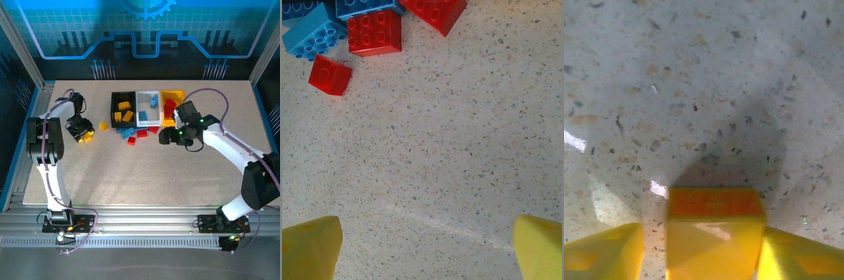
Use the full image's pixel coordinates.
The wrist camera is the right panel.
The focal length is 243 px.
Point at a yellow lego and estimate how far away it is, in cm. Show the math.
Pixel: (713, 246)
Edges: (667, 240), (762, 240)
Span in pixels = 762 - 667 = 95 px
True span: about 3.2 cm
Depth = focal length * true span / span in pixels = 243 * 3.2 / 95 = 8.2 cm
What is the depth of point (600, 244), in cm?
7.2
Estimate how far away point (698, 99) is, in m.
0.071
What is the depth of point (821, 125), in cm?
7.7
